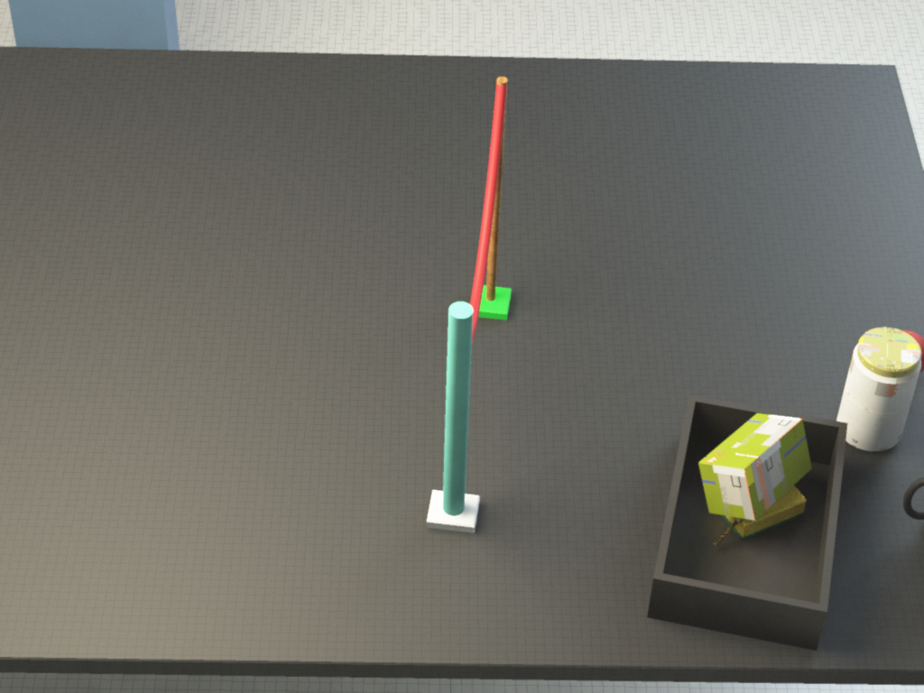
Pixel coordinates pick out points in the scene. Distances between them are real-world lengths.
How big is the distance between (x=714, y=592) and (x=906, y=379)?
0.389 meters

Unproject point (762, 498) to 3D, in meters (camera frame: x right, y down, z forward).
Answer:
(0.359, 0.182, 2.258)

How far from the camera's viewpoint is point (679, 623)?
2.224m

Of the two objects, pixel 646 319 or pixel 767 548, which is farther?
pixel 646 319

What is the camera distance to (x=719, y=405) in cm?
237.2

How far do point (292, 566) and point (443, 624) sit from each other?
0.200 metres

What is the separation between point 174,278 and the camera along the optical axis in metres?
2.618

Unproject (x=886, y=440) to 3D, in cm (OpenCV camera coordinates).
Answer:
(54.1, 12.0, 240.7)

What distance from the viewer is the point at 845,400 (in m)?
2.404

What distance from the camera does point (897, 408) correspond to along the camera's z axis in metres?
2.365

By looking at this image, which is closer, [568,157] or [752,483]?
[752,483]

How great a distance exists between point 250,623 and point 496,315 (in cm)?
59.3

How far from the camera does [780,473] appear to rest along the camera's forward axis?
89.89 inches

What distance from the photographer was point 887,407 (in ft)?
7.741

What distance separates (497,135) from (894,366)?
56.5cm

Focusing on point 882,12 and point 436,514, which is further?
point 882,12

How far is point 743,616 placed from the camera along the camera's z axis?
219.0cm
